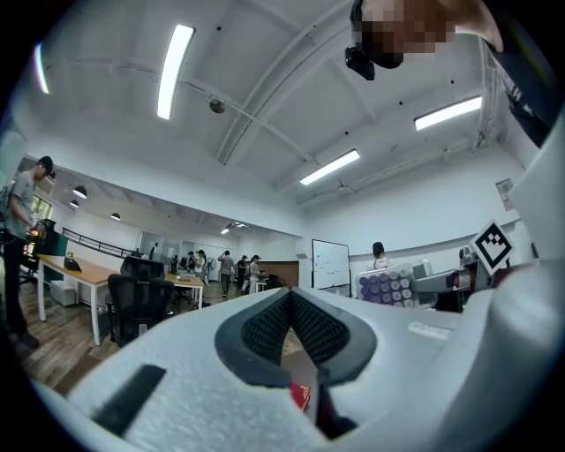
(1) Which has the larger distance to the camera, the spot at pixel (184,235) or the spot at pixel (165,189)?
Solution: spot at pixel (184,235)
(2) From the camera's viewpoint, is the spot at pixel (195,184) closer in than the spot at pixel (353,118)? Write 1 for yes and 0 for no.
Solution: 0
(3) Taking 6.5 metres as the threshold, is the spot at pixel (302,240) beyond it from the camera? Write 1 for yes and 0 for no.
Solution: 0
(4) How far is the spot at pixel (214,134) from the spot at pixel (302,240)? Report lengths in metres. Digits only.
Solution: 3.53
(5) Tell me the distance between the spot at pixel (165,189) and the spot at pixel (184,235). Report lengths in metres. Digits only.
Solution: 3.74
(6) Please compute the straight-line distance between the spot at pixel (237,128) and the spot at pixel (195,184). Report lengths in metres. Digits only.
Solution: 1.37
